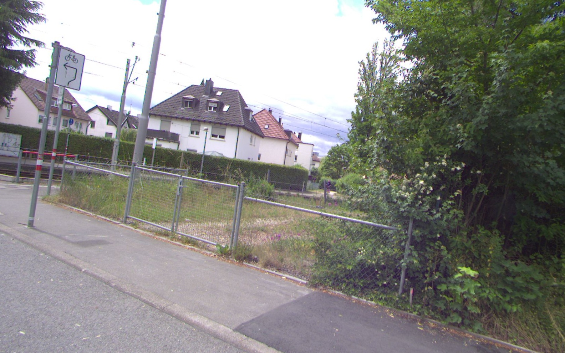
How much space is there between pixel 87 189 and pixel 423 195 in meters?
7.95

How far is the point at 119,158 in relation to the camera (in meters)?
26.4

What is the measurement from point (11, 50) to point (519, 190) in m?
31.9

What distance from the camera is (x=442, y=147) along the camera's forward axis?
4.30 metres

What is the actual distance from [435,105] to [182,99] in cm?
4106

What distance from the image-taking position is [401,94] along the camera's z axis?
4.71 m

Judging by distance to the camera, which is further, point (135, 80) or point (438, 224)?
point (135, 80)

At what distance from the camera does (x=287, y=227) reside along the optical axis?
8.81 meters

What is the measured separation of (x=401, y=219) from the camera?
418 cm

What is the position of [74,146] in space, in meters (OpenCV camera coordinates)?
(-14.18, -1.98, 24.89)

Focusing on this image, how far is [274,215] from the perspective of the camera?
11177 mm

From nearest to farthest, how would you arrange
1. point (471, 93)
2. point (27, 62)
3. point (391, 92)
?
point (471, 93)
point (391, 92)
point (27, 62)

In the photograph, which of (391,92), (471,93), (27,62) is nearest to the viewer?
(471,93)

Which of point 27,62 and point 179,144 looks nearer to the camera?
point 27,62

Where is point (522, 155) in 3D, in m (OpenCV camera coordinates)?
(2.75, -0.23, 3.87)

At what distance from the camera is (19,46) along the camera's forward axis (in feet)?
80.3

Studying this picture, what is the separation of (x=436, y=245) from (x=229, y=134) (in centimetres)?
3785

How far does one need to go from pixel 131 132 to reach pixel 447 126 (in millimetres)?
71888

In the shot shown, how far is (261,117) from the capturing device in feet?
188

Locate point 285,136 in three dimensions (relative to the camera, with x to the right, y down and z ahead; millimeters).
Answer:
(605, -6063, 54828)

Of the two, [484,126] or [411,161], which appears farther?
[411,161]

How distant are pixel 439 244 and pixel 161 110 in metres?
42.0

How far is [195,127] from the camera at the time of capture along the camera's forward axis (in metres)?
41.5
